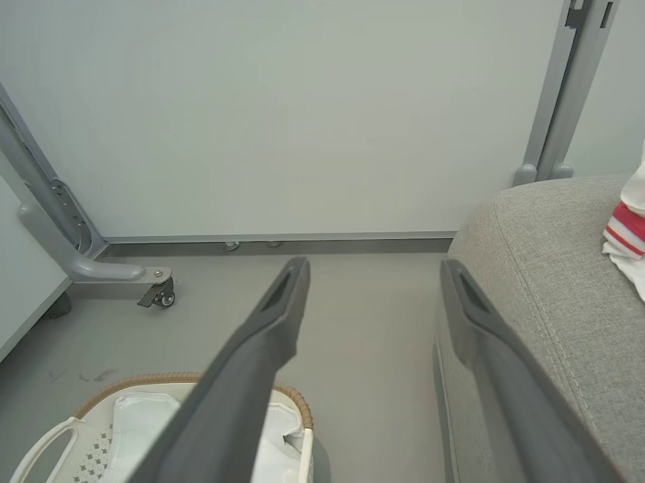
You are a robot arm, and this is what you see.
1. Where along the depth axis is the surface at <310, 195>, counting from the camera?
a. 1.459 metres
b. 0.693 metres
b
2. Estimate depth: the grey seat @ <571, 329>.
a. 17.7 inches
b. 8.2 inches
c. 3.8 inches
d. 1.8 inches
b
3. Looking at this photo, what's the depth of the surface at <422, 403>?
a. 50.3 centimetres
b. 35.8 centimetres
a
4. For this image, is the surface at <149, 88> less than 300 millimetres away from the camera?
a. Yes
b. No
b
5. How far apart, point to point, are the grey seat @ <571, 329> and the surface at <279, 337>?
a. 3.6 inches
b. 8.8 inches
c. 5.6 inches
b
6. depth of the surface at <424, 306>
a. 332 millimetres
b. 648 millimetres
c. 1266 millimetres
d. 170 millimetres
b
